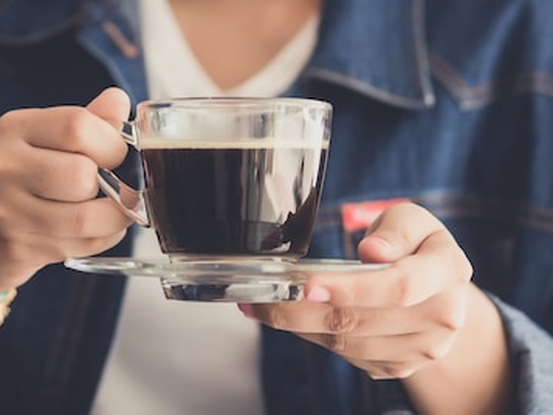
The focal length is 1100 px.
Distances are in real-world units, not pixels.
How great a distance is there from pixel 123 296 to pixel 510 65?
17.5 inches

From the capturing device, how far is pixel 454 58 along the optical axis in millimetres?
1090

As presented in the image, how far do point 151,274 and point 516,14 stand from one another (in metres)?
0.64

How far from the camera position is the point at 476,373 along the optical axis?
0.81m

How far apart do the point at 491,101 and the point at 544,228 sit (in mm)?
139

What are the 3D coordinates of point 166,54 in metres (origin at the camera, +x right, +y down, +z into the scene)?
(-0.11, -0.15, 1.08)

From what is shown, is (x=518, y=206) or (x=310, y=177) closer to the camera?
(x=310, y=177)

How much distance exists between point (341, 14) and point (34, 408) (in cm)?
48

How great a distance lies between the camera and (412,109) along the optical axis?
1.06 meters

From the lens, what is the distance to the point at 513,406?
2.74 ft

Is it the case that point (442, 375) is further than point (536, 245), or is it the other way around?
point (536, 245)

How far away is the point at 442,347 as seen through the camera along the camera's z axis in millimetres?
677

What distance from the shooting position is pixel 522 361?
2.71 feet

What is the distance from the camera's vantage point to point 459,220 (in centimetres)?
108

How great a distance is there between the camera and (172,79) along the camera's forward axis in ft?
3.51

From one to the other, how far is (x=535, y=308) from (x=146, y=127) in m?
0.51

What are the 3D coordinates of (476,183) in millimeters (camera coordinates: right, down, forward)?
(197, -24, 1090)

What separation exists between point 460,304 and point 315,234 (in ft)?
1.24

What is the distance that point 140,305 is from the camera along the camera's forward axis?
3.42 feet

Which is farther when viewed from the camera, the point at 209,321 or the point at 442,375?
the point at 209,321

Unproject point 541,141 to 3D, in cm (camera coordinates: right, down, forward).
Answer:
(25, -6, 106)
